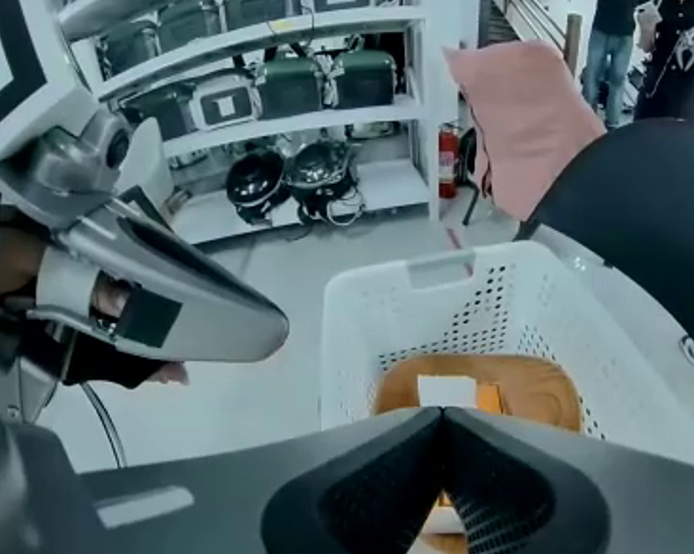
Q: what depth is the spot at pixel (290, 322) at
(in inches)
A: It's 46.1 in away.
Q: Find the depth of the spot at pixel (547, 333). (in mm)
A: Somewhere near 282 mm.
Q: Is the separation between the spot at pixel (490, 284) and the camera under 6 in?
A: no
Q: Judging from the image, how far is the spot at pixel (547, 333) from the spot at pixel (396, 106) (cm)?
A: Around 124.9 cm.
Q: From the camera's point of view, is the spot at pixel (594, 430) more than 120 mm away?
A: yes
